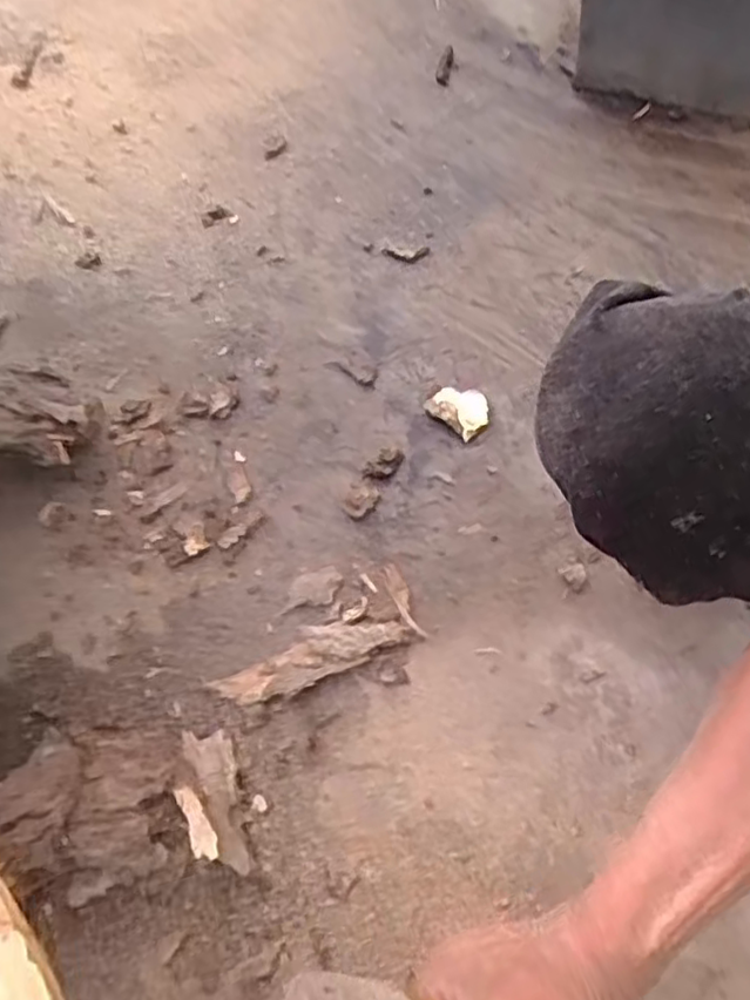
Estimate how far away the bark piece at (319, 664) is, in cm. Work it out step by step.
Edge pixels: (224, 699), (396, 621)
Real size ≈ 17.1 cm
Apparent size = √((396 − 224)² + (699 − 621)²) = 189 px
Focal length ≈ 760 px
Depth = focal length × real size / apparent size = 760 × 17.1 / 189 = 68.8 cm
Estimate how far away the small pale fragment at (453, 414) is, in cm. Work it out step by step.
Edge pixels: (438, 391), (486, 428)
Real size ≈ 6.4 cm
Apparent size = √((486 − 438)² + (428 − 391)²) = 61 px
Depth = focal length × real size / apparent size = 760 × 6.4 / 61 = 79.7 cm
